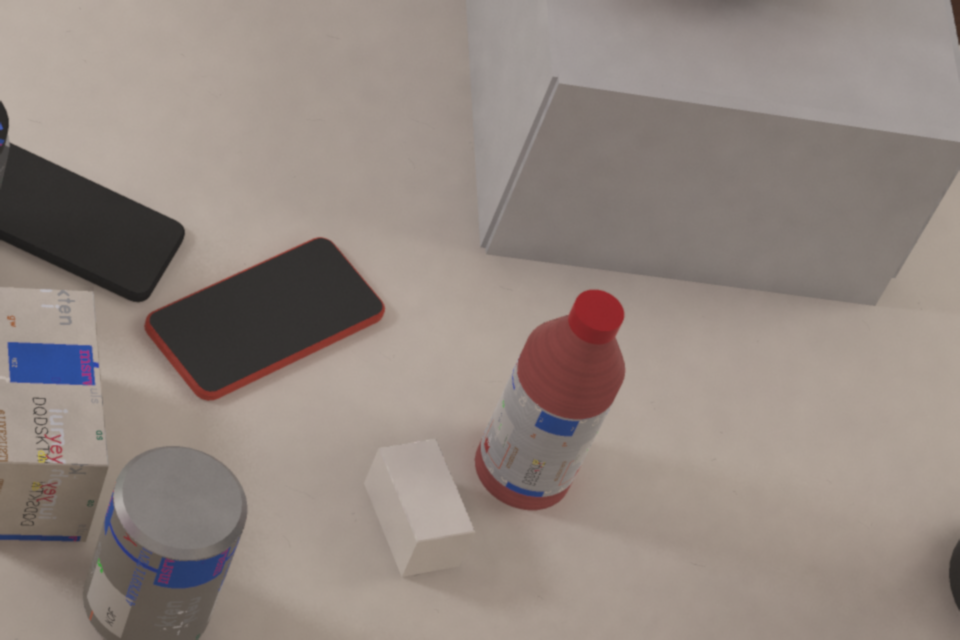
> is the box seen at (419, 507) further away than 4 m from cam
nope
> Distance from the point at (716, 242) to the can seen at (164, 546)?
The real-world distance between the can seen at (164, 546) and the point at (716, 242) is approximately 0.49 m.
> Can you measure the phone seen at (264, 318) to the box seen at (419, 507)?
Taking depth into account, the phone seen at (264, 318) and the box seen at (419, 507) are 0.17 m apart.
> Give me the range from the camera to the phone seen at (264, 318).
In this image, the depth of the phone seen at (264, 318) is roughly 1.93 m.
> What's the z-distance of the bottle seen at (553, 404) from the camera?
The range from the camera to the bottle seen at (553, 404) is 1.82 m.
> how far the point at (254, 286) from the bottle seen at (553, 404)
The point at (254, 286) and the bottle seen at (553, 404) sit about 0.23 m from each other.
